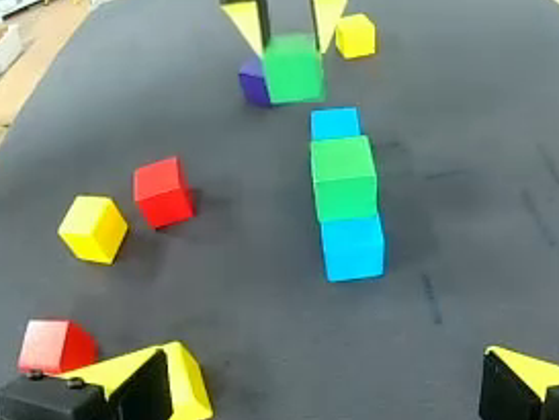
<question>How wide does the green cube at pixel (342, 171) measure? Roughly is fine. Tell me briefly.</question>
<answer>About 29 mm across.</answer>
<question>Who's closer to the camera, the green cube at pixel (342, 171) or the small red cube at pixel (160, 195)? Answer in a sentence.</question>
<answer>The green cube is closer.</answer>
